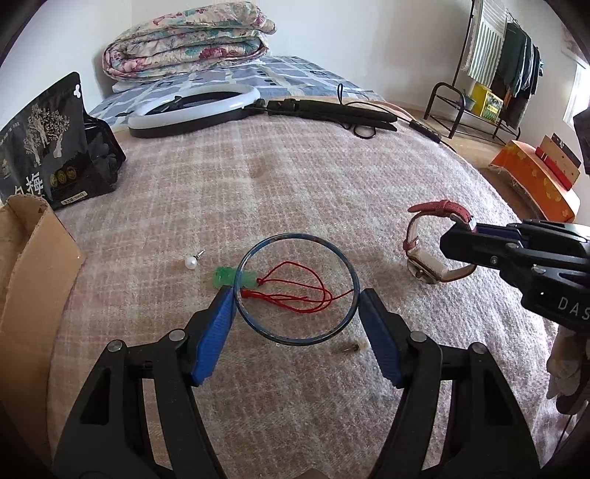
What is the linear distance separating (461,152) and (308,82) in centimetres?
122.3

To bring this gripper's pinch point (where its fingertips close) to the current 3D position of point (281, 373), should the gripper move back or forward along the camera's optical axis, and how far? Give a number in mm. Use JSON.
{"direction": "back", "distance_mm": 23}

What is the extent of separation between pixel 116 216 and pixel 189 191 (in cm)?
8.1

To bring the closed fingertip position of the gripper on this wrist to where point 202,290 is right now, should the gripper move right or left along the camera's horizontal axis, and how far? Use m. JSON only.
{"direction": "left", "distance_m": 0.061}

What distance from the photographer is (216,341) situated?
0.082m

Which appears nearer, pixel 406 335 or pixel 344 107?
pixel 406 335

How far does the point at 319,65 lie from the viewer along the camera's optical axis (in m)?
1.224

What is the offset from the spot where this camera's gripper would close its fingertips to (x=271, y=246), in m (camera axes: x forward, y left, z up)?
(0.033, 0.017, 0.025)

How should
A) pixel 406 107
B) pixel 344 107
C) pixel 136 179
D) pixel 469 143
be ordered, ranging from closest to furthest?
1. pixel 136 179
2. pixel 344 107
3. pixel 469 143
4. pixel 406 107

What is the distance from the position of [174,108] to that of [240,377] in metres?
0.448

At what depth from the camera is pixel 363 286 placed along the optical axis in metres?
0.148

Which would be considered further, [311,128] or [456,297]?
[311,128]

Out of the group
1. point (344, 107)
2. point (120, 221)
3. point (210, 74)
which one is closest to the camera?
point (120, 221)

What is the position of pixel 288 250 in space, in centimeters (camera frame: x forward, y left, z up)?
(16.2, 0.5, -1.2)

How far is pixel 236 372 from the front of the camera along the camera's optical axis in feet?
0.345

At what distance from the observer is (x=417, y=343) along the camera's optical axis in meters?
0.067

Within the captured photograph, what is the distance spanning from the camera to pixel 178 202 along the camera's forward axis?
184mm

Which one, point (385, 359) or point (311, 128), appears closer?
point (385, 359)

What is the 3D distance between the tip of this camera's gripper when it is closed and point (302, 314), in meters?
0.016

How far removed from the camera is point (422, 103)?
1.599 m

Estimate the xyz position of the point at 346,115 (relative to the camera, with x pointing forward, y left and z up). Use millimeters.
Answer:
(320, -79, 184)

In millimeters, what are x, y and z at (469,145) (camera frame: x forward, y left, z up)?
(1315, -1381, 692)

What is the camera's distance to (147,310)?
12.0cm

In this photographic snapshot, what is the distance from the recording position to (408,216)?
19.6cm

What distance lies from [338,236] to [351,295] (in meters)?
0.050

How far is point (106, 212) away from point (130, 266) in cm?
8.6

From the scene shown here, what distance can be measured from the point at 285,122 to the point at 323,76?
56.9 centimetres
